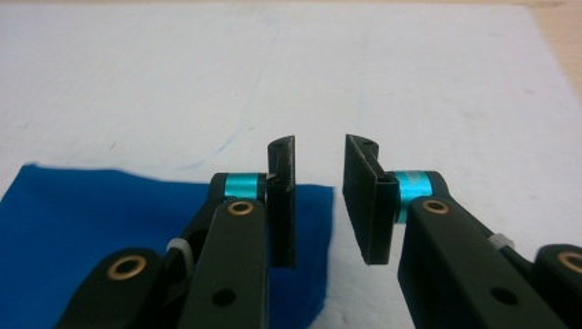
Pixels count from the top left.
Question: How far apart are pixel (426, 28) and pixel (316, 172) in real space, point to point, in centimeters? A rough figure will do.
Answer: 16 centimeters

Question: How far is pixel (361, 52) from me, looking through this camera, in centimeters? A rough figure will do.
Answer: 22 centimeters

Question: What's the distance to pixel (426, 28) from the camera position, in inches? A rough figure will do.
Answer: 9 inches

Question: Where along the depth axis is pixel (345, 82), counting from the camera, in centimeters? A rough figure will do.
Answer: 20 centimeters

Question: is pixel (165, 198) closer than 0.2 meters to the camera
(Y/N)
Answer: Y

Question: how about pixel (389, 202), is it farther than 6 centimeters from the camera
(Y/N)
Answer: Y

